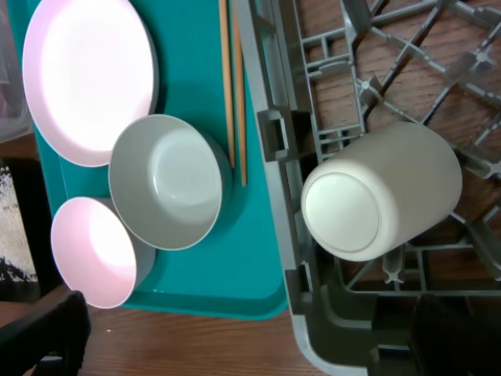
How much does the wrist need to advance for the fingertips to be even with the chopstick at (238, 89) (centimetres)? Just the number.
23.5
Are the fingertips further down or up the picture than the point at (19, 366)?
up
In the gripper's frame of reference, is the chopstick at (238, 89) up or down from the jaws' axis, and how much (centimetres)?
up by 2.5
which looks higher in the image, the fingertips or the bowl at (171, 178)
the bowl at (171, 178)
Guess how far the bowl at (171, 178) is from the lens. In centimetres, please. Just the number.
34.3
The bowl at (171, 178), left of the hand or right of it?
left
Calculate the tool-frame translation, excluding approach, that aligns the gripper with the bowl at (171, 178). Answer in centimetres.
left by 7.9; down by 6.3
